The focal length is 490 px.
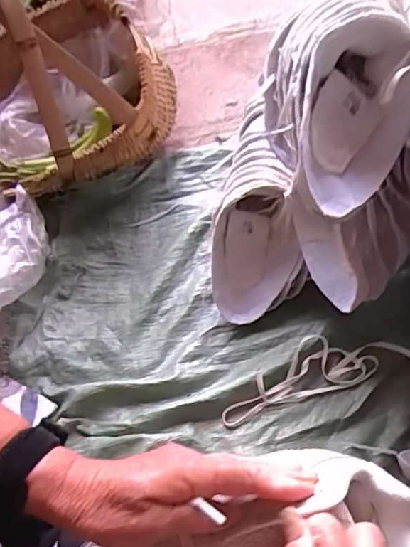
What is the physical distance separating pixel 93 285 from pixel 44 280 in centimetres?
8.9

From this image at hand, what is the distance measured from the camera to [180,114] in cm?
121.3

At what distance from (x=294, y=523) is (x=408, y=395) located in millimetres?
584

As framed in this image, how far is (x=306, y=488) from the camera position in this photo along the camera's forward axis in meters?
0.283

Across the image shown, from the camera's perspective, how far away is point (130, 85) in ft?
3.797

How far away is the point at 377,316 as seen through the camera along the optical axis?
34.13 inches

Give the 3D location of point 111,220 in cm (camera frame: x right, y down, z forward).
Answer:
(-18.8, -9.1, 104.0)

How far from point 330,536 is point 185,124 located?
107.1cm

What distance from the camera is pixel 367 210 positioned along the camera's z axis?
30.70 inches

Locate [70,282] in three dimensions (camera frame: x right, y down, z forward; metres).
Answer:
(-0.252, 0.028, 0.936)

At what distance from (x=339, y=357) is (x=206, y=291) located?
26.7 cm

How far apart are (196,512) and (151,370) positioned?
0.568m

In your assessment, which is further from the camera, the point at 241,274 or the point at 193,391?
the point at 241,274

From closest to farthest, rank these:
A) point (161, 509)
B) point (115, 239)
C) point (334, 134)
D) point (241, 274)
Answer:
point (161, 509), point (334, 134), point (241, 274), point (115, 239)

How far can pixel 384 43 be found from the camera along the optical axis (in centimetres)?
68.4

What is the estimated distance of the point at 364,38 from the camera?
66.1 centimetres

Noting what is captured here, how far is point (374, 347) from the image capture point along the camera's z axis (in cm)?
83.0

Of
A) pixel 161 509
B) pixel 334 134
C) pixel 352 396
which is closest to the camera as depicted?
pixel 161 509

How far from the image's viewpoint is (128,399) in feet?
2.540

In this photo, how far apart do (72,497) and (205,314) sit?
2.083 feet

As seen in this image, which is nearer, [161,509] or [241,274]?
[161,509]

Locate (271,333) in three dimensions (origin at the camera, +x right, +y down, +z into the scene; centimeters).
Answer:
(11.6, 11.3, 85.4)

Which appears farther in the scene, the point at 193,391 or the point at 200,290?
the point at 200,290
